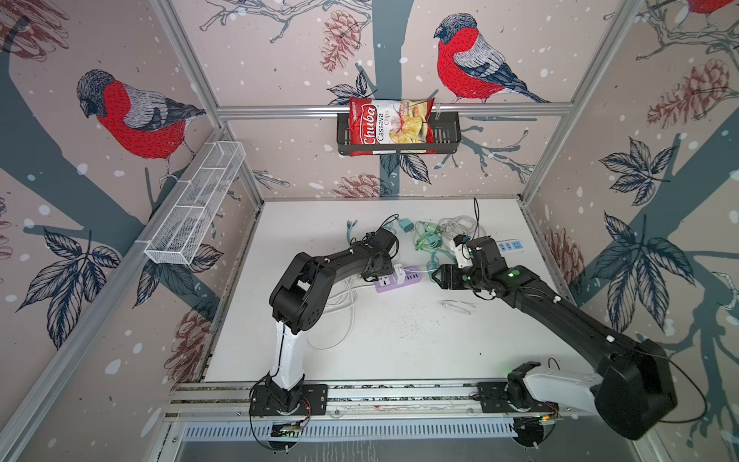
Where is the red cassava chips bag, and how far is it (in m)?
(377, 126), 0.908 m
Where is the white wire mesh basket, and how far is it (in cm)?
(176, 235), 72.2 cm
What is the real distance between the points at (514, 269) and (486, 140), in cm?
65.6
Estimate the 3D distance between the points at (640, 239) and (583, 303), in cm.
31.4
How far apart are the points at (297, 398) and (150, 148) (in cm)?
72.5
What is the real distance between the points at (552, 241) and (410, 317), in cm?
66.5
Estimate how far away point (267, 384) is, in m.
0.653
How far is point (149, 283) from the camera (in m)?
0.697
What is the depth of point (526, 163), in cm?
117.3
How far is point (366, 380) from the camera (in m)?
0.781
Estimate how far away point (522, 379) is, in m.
0.642
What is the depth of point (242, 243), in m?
1.163
